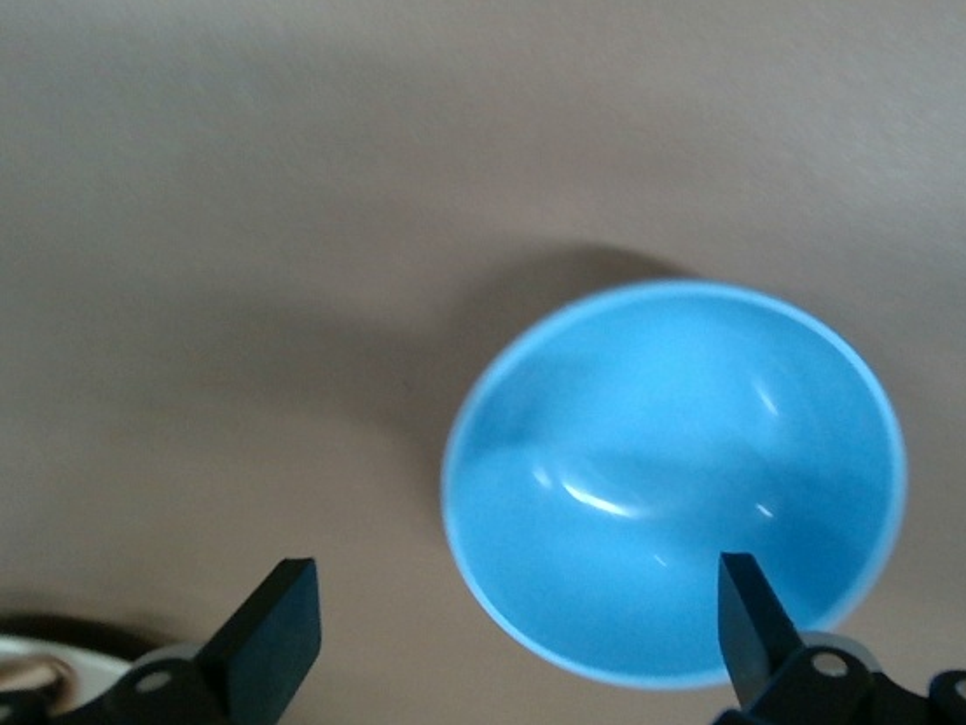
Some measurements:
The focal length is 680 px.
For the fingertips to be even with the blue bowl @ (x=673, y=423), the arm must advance 3.3 inches.
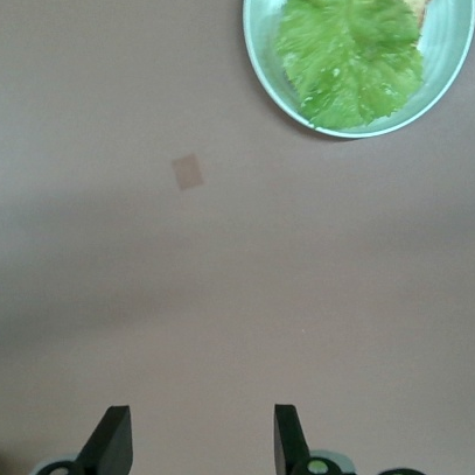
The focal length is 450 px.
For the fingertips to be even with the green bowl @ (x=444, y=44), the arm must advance 10.2 inches.
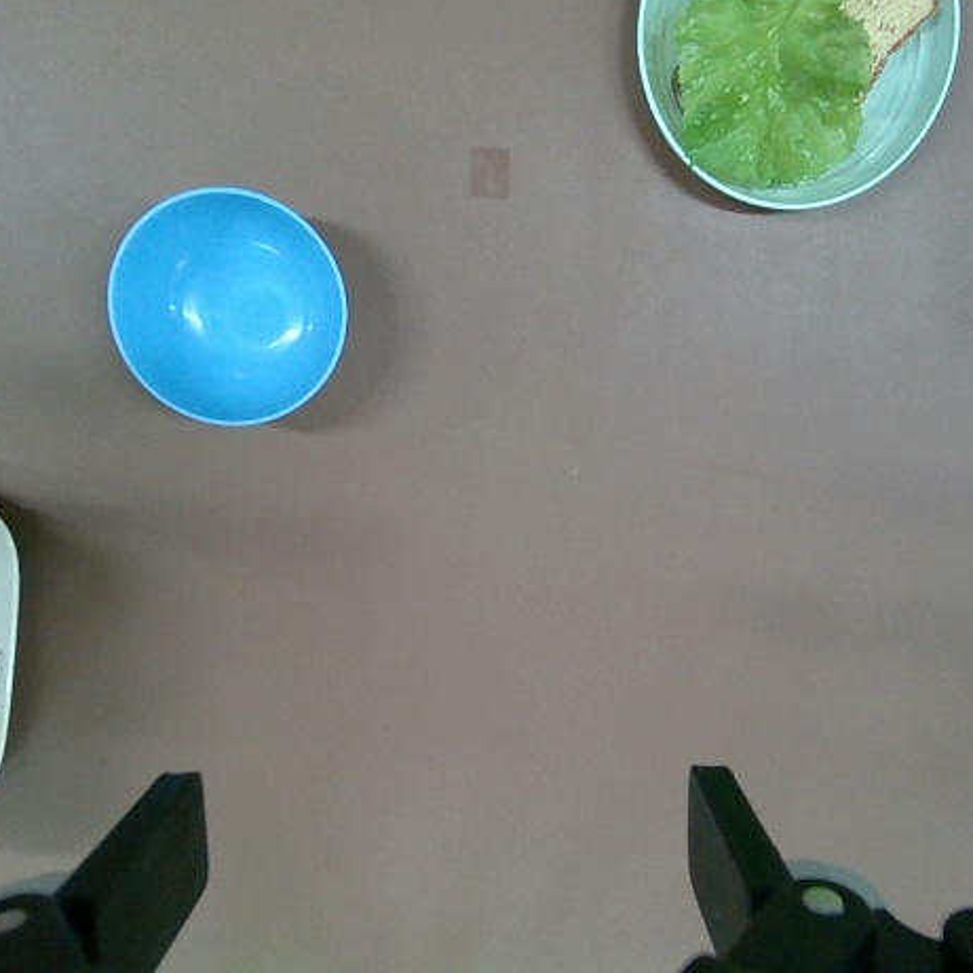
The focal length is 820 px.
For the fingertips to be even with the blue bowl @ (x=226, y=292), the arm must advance 14.2 inches.
